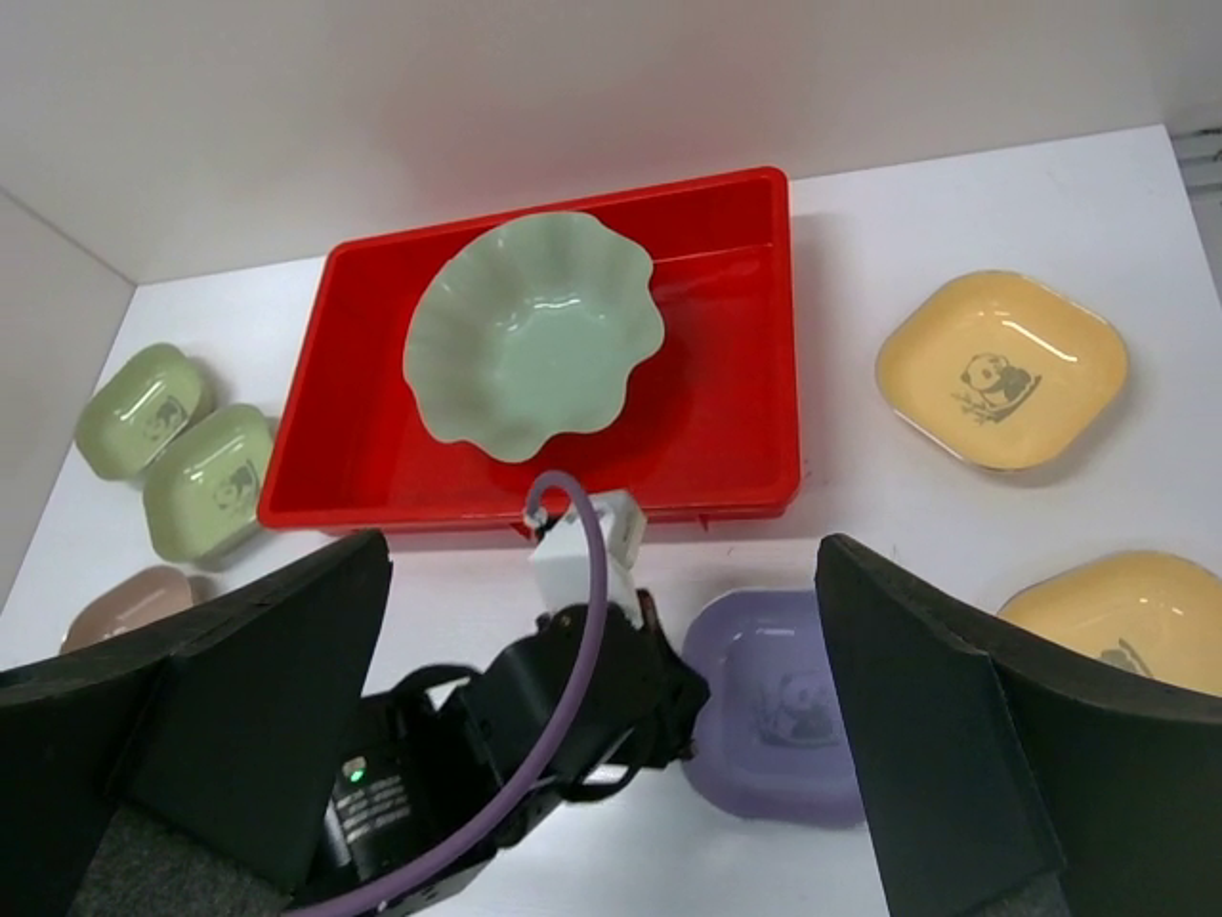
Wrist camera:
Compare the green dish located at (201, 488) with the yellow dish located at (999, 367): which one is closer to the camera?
the yellow dish
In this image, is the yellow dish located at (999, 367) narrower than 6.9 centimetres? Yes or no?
no
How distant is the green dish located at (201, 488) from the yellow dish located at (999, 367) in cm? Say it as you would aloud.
seventy-three centimetres
